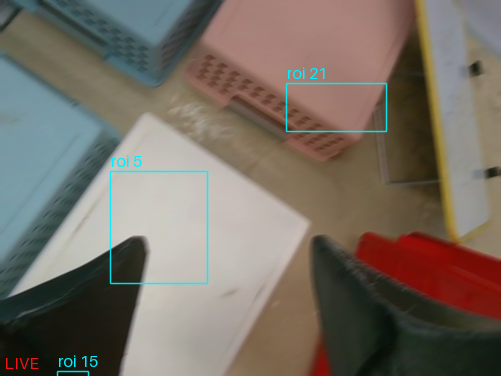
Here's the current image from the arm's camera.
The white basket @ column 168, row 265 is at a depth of 319 mm.
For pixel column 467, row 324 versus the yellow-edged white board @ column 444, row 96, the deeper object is the yellow-edged white board @ column 444, row 96.
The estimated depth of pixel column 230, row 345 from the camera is 328 mm.
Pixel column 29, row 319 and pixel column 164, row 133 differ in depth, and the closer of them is pixel column 29, row 319.
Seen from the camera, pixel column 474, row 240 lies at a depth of 513 mm.
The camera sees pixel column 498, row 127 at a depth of 540 mm.
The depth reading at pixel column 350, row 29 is 383 mm.
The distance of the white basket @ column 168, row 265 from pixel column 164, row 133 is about 117 mm.
